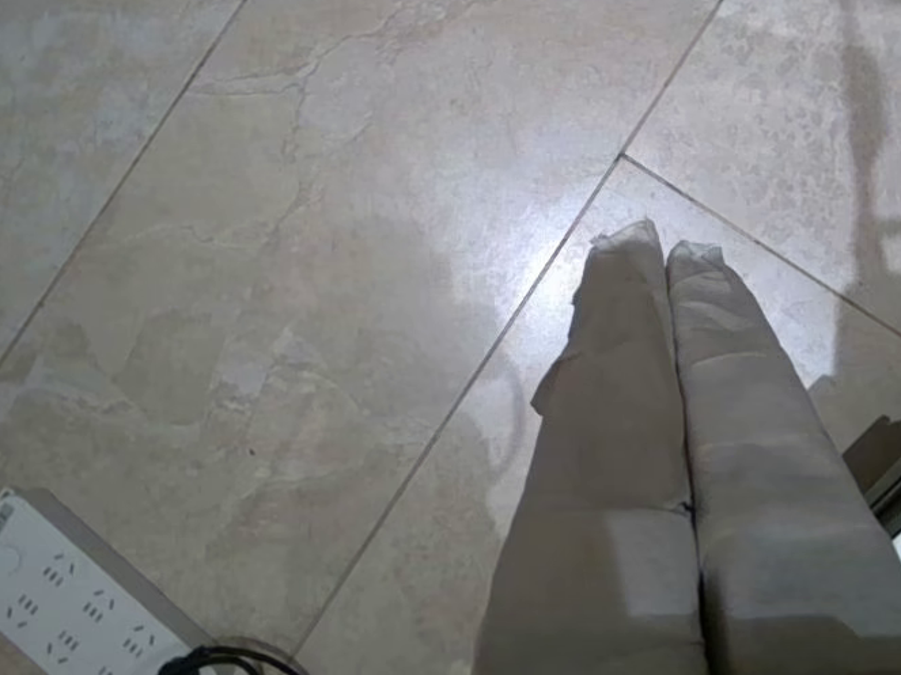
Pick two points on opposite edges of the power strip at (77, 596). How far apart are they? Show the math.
True size ≈ 9.9 cm
Endpoints: (27, 653), (117, 553)
Size in the image = √((117 − 27)² + (653 − 553)²) = 135 px
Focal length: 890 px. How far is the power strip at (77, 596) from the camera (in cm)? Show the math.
Depth = focal length × true size / size in the image = 890 × 9.9 / 135 = 65.3 cm
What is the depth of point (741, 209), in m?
0.725
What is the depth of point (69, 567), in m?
0.684
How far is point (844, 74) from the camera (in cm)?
73.2
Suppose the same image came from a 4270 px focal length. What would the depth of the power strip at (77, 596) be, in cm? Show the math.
Depth = focal length × true size / size in the image = 4270 × 9.9 / 135 = 313.1 cm
